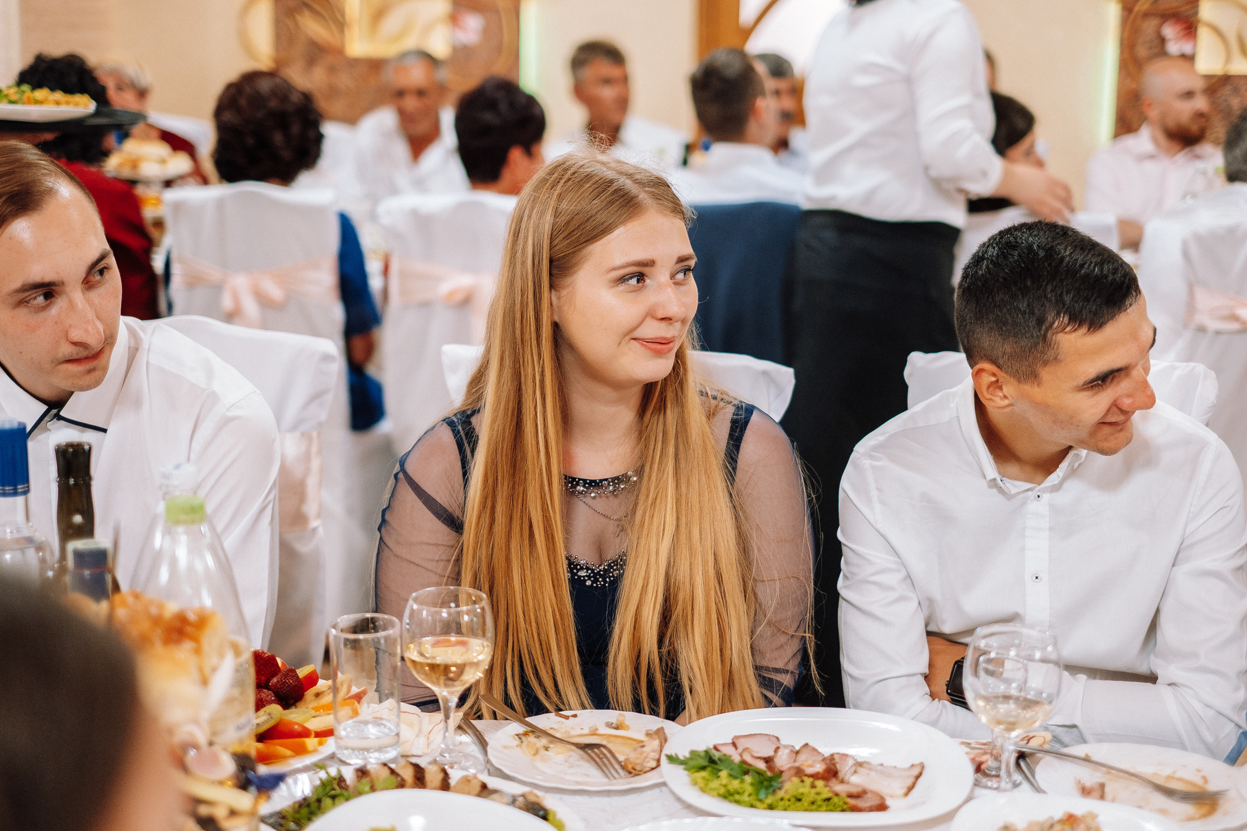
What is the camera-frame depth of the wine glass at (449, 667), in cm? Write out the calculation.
Edges: (449, 586), (449, 766)
True size across the view ~ 16.3 cm
Size in the image = 766 - 586 = 180 px
Focal length ~ 1830 px
Depth = focal length * true size / size in the image = 1830 * 16.3 / 180 = 165.7 cm
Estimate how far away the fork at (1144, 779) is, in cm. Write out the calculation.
Edges: (1015, 748), (1220, 796)
True size across the view ~ 18.3 cm
Size in the image = sqrt((1220 - 1015)**2 + (796 - 748)**2) = 211 px
Depth = focal length * true size / size in the image = 1830 * 18.3 / 211 = 158.7 cm
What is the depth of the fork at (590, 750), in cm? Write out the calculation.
Edges: (485, 691), (626, 775)
True size across the view ~ 15.1 cm
Size in the image = sqrt((626 - 485)**2 + (775 - 691)**2) = 164 px
Depth = focal length * true size / size in the image = 1830 * 15.1 / 164 = 168.5 cm
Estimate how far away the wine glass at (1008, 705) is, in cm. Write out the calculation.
Edges: (1019, 625), (998, 790)
True size across the view ~ 14.4 cm
Size in the image = sqrt((1019 - 998)**2 + (790 - 625)**2) = 166 px
Depth = focal length * true size / size in the image = 1830 * 14.4 / 166 = 158.7 cm
